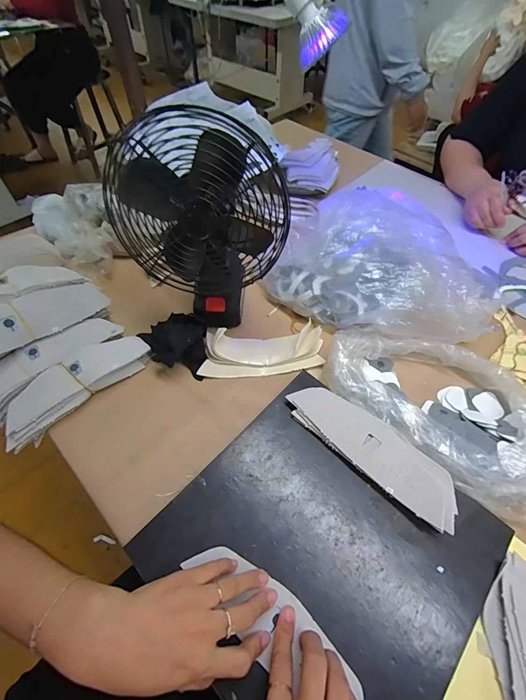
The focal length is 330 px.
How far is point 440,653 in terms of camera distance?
0.985 feet

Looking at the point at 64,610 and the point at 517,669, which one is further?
the point at 517,669

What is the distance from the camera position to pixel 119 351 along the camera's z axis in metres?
0.481

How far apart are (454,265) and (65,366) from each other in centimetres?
56.8

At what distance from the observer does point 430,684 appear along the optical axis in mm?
290

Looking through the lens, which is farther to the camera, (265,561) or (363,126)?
(363,126)

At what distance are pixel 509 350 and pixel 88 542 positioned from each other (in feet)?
3.947

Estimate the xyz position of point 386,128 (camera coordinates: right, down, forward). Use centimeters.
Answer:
(49.0, -87.9, 130.5)

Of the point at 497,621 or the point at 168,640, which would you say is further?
the point at 497,621

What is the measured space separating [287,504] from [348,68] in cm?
134.8

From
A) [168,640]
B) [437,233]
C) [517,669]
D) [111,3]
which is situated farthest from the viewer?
[111,3]

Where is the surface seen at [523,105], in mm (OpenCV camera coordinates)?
(499, -467, 630)

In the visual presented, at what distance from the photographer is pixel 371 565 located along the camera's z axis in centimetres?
34.1

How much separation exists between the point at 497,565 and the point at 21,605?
1.438 ft

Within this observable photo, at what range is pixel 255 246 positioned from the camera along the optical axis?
0.483 m

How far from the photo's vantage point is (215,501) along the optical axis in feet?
1.240

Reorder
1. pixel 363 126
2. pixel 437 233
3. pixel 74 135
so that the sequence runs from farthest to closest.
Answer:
1. pixel 74 135
2. pixel 363 126
3. pixel 437 233

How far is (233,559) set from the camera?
13.47 inches

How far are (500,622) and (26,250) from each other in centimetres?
84.1

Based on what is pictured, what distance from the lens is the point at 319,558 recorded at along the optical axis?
345mm

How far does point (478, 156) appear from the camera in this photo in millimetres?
766

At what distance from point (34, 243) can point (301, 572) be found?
0.683 metres

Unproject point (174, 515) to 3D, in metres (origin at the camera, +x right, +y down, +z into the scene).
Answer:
(-0.099, 0.186, 0.369)
